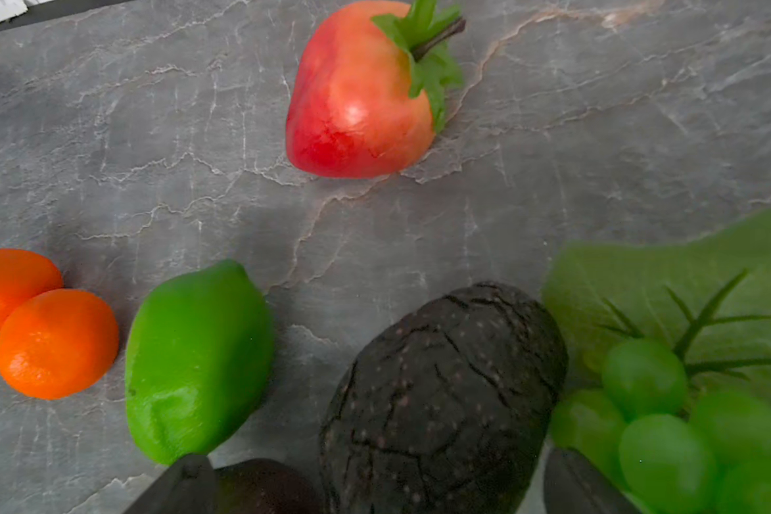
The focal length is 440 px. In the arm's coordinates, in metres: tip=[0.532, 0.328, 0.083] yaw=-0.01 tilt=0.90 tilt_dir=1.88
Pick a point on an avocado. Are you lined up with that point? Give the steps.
Avocado: at (443, 429)
Spot straight below the gripper: (386, 467)
Gap right in the image ≈ 0.014 m
Gap up in the image ≈ 0.007 m
Image right, in the arm's axes = (cos(yaw), sin(yaw)) = (cos(-0.01), sin(-0.01)) = (1.000, -0.010)
Image up, in the arm's axes = (-sin(yaw), cos(yaw)) = (0.010, 1.000)
Move = gap right × image right + gap up × image up = 0.014 × (1.000, -0.010) + 0.007 × (0.010, 1.000) = (0.014, 0.007) m
Goal = tip + move = (0.532, 0.328) + (0.014, 0.007) = (0.546, 0.335) m
Length of the move = √(0.014² + 0.007²) = 0.016 m
Lined up (within 0.02 m)? 0.016 < 0.02, so yes
